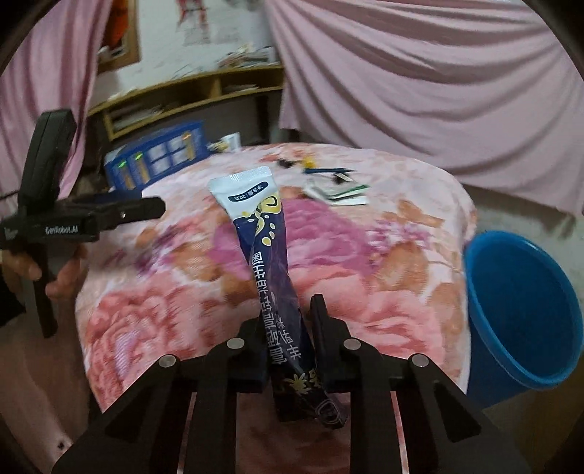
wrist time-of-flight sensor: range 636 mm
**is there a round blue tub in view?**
Yes, there's a round blue tub on the right, beside the table.

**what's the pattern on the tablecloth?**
It has large pink and purplish flowers with script-like writing on a pale background.

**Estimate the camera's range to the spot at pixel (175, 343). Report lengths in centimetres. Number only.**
10.7

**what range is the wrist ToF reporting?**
The wrist time-of-flight sensor reports 636 mm.

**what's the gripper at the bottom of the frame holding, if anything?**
It's holding a long, narrow dark-blue packet with a whitish end.

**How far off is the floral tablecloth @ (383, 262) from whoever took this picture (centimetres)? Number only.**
15.5

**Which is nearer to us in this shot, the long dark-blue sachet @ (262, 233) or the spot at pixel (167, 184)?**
long dark-blue sachet @ (262, 233)

